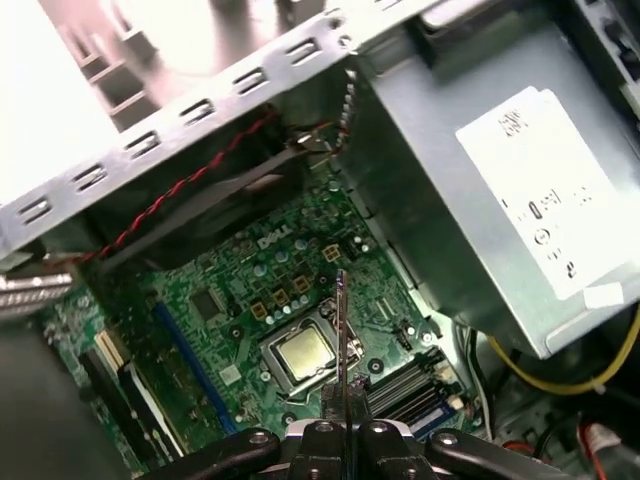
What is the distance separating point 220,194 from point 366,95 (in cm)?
7.4

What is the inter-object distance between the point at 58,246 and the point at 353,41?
0.465ft

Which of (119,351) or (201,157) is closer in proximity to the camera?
(201,157)

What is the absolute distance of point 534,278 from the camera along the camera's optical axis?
155 millimetres

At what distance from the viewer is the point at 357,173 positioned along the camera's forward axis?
0.889ft

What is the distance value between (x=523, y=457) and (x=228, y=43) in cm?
32.1

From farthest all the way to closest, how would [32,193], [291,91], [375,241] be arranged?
[375,241] → [291,91] → [32,193]

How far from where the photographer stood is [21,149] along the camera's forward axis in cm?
30.6

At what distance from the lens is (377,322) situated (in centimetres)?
29.5

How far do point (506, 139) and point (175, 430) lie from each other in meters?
0.221

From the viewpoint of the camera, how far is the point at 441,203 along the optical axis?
0.159 metres

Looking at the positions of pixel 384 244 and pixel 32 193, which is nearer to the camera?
pixel 32 193

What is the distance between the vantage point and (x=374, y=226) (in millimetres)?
305

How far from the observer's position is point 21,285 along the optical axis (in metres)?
0.219

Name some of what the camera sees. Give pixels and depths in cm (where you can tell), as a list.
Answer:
- ram [341,331]
- socket [304,355]: 28.7 cm
- metal power supply box [499,199]: 15.6 cm

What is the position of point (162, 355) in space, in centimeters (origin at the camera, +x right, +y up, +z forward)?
(-9.9, -7.0, 25.1)

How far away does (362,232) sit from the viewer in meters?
0.297

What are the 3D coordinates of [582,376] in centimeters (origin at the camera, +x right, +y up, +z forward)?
(20.4, -10.1, 30.3)
